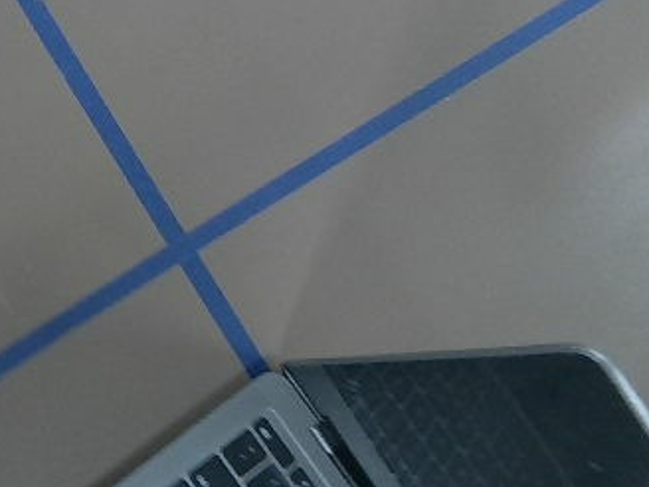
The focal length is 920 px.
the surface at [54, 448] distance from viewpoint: 422 millimetres.
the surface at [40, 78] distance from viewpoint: 413 millimetres.
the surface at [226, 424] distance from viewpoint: 431 millimetres.
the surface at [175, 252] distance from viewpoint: 430 millimetres.
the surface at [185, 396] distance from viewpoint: 434 millimetres.
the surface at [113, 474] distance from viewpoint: 429 millimetres.
